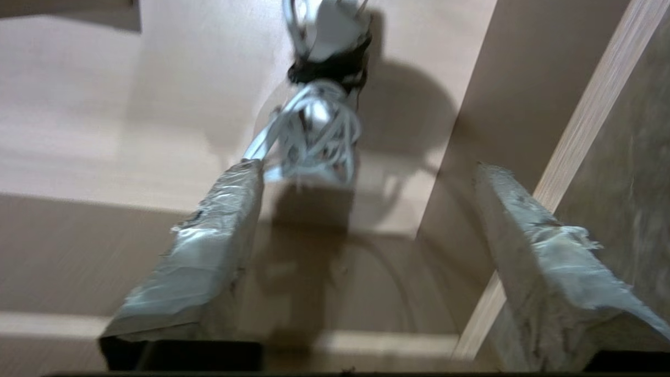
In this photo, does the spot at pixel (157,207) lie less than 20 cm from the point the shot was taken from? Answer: No
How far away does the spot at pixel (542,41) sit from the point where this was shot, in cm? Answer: 18.6
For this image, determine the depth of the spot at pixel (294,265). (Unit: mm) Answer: 277
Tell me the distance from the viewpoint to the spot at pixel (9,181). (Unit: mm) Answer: 281
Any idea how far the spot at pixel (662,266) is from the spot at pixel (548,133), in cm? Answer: 14.3
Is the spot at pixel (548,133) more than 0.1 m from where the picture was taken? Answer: Yes
